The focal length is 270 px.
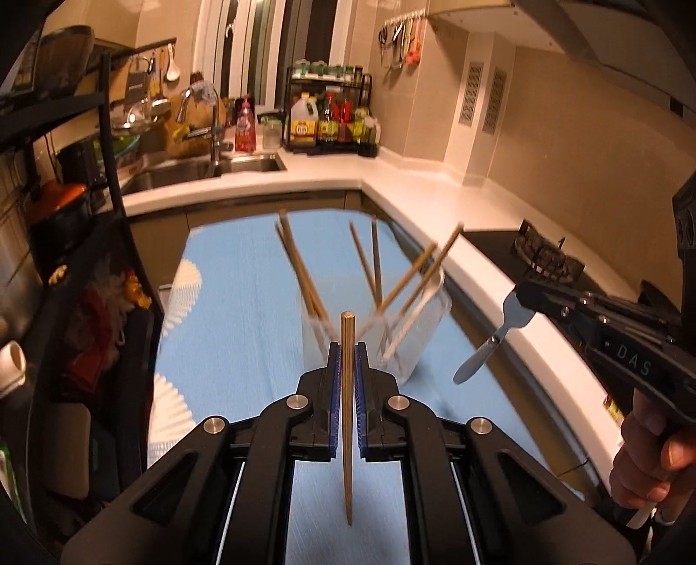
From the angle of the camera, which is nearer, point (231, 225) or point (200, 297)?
point (200, 297)

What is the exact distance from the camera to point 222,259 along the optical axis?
510 millimetres

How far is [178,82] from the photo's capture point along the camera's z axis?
75.9cm

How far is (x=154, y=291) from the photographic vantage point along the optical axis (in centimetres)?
79.7

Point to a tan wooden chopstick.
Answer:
(347, 413)

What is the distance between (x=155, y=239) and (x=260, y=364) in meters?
0.668

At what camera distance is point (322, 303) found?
0.270 metres

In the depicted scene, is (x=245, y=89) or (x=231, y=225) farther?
(x=245, y=89)

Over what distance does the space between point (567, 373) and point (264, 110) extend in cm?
151.0

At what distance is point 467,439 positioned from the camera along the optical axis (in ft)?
0.206

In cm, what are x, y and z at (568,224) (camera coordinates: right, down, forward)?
(76.0, -20.3, 67.6)

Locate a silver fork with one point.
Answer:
(500, 335)

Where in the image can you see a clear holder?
(418,339)

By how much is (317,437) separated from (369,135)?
1.215 meters

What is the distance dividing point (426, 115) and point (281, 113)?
27.64 inches

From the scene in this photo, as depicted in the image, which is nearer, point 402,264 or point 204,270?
point 204,270

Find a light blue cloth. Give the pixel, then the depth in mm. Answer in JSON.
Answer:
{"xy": [244, 304], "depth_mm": 425}

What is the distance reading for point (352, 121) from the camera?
1108 millimetres

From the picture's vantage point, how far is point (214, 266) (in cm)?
48.9

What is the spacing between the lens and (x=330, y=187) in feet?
2.709

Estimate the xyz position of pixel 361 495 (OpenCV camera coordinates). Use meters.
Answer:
(0.014, 0.233, 0.224)
